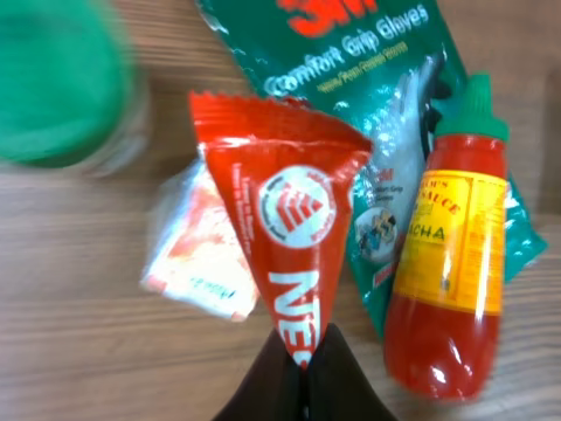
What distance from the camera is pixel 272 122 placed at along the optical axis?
3.07 inches

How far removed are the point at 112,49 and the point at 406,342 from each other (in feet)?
0.622

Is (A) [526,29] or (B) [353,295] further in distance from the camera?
(A) [526,29]

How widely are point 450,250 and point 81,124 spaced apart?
17.6 cm

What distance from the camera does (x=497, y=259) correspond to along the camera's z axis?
0.648 feet

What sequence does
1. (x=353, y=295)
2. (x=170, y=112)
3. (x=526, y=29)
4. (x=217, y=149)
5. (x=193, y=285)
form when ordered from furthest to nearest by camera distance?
(x=526, y=29) > (x=353, y=295) > (x=170, y=112) > (x=193, y=285) > (x=217, y=149)

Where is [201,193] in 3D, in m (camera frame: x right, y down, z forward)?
(-0.038, -0.008, 0.189)

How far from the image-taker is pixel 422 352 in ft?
0.639

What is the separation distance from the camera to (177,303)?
21.6 cm

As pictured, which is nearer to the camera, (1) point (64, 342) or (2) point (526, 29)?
(1) point (64, 342)

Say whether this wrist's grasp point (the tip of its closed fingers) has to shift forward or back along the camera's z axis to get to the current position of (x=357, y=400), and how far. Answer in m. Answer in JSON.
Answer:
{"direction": "back", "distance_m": 0.037}

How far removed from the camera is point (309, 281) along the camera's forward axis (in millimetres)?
73

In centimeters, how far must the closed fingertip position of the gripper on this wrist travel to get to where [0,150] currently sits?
10.9

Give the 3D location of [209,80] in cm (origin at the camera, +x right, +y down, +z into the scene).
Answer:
(-4.0, -7.4, 21.8)

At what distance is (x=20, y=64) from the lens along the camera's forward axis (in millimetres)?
122

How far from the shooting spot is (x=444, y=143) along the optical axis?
0.685 feet

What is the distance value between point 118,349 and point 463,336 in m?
0.183

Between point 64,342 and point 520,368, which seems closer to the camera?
point 64,342

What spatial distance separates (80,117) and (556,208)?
31.8 centimetres

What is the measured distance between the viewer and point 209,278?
0.195m

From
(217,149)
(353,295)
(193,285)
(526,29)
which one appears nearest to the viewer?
(217,149)

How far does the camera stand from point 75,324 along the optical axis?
0.672 ft

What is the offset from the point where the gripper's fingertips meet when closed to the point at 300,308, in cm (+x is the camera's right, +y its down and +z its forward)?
(-0.2, -1.5, -2.2)

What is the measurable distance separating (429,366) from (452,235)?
7.0 cm

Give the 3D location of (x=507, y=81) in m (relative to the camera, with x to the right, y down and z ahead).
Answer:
(0.167, -0.095, 0.265)

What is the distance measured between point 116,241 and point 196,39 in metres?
0.120

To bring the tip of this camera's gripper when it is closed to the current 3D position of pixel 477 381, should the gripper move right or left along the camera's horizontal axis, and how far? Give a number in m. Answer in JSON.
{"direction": "right", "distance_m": 0.099}
